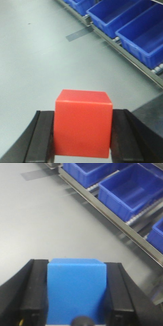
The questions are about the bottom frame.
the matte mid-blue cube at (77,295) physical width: 36 mm
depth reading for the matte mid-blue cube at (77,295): 107 mm
